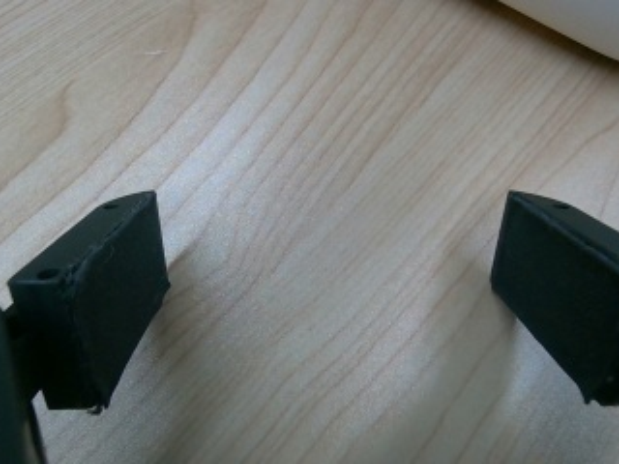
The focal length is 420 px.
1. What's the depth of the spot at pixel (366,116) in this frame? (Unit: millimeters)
~153 millimetres
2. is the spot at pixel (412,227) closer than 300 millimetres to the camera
Yes
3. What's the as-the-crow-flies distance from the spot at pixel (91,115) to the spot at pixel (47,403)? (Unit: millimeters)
~107 millimetres
